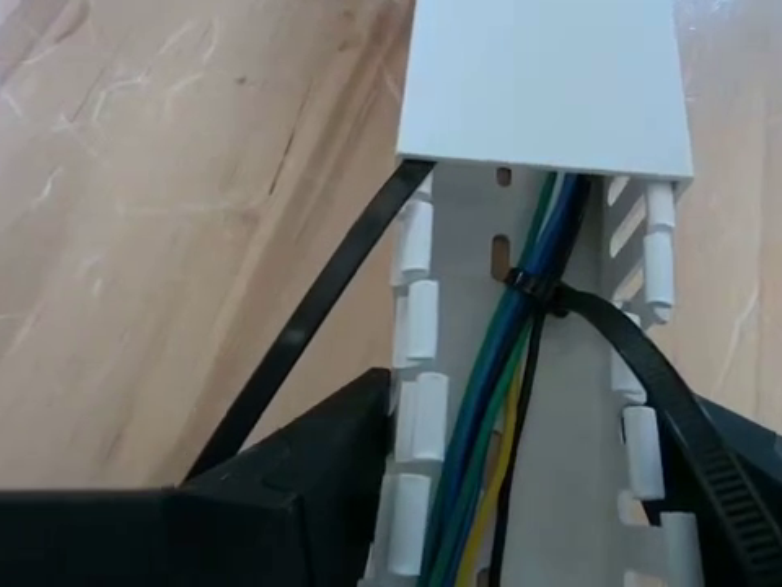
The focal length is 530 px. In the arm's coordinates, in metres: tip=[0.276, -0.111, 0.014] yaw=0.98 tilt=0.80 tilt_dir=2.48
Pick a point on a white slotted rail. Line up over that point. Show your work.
White slotted rail: pixel (416, 310)
Going straight down, the gripper lands at: (481, 402)
Gap right in the image ≈ -0.016 m
Gap up in the image ≈ 0.005 m
Image right, in the arm's axes = (cos(yaw), sin(yaw)) = (cos(0.98), sin(0.98)) = (0.557, 0.830)
Image up, in the arm's axes = (-sin(yaw), cos(yaw)) = (-0.830, 0.557)
Move = gap right · image right + gap up · image up = -0.016 · (0.557, 0.830) + 0.005 · (-0.830, 0.557) = (-0.013, -0.010) m
Goal = tip + move = (0.276, -0.111) + (-0.013, -0.010) = (0.263, -0.121) m
Length of the move = √((-0.013)² + (-0.010)²) = 0.016 m
Lined up before the move (within 0.02 m)? 0.016 < 0.02, so yes
